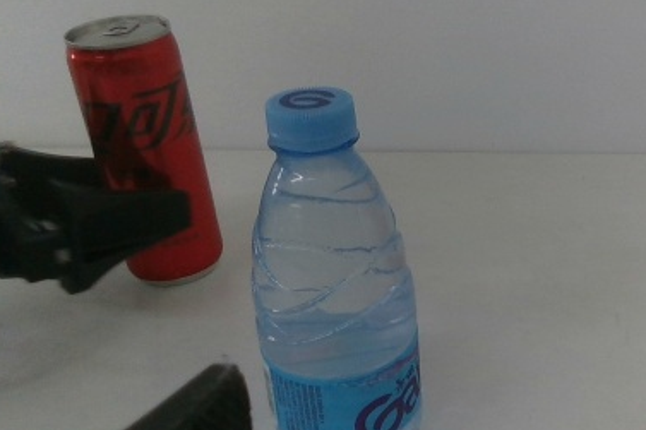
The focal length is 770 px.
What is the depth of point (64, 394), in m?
0.38
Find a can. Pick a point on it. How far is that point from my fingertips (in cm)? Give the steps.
Where the fingertips would meet: at (483, 428), depth ≈ 11.9 cm
Can: at (148, 149), depth ≈ 42.9 cm
Ahead = object depth - fingertip depth = 42.9 - 11.9 = 31.0 cm
Right of the fingertips ≈ -16.6 cm
Down from the fingertips ≈ -7.1 cm
Distance = √(ahead² + right² + down²) = √(31.0² + (-16.6)² + (-7.1)²) = 35.9 cm
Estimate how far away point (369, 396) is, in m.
0.31
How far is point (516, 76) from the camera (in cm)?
61.5
